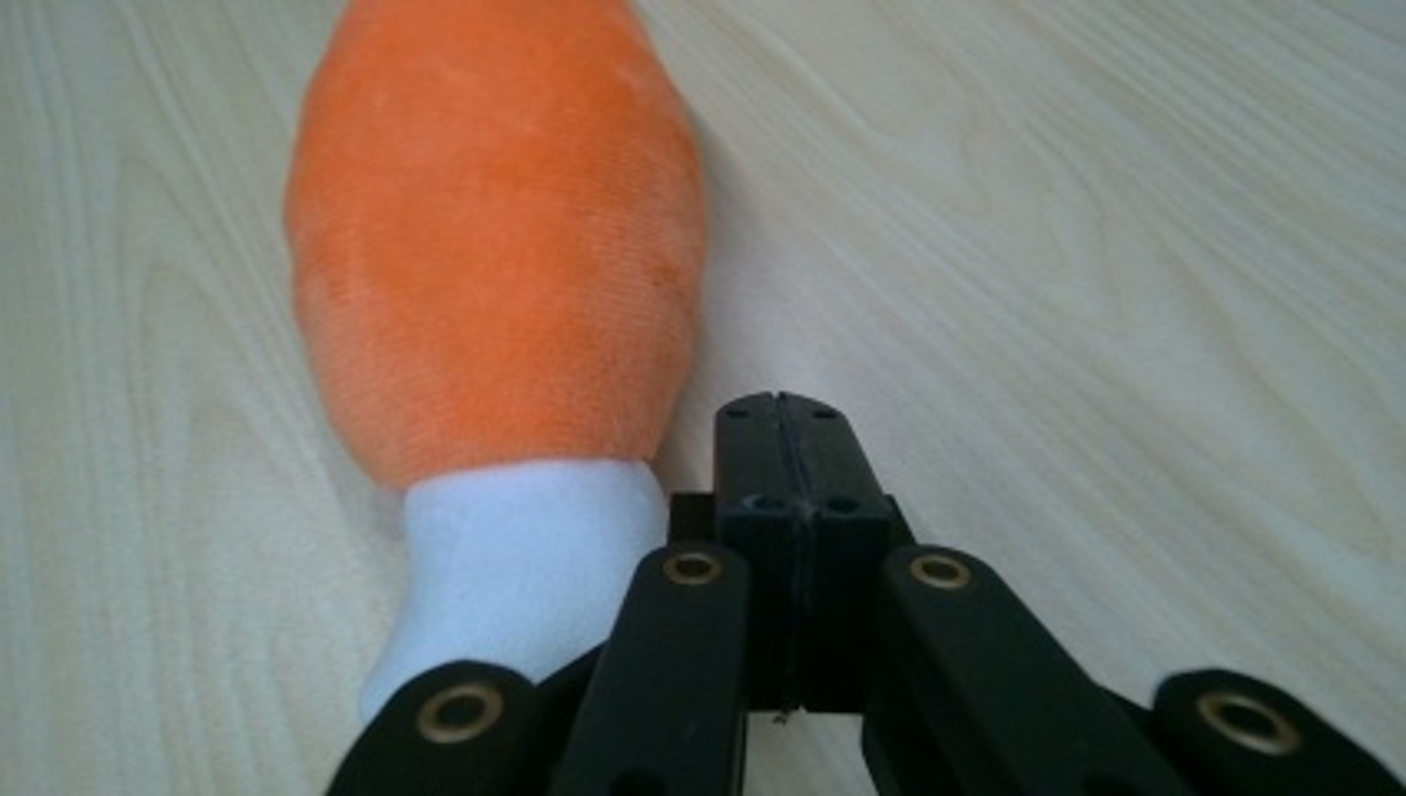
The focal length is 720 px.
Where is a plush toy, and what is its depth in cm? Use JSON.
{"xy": [495, 217], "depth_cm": 10.8}
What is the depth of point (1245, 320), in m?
0.148
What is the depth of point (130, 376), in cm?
15.2
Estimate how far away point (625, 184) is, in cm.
11.4
